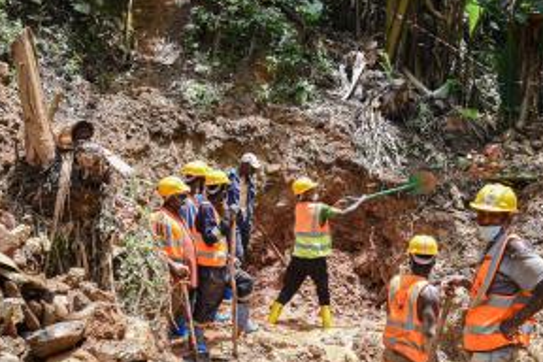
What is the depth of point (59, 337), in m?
3.771
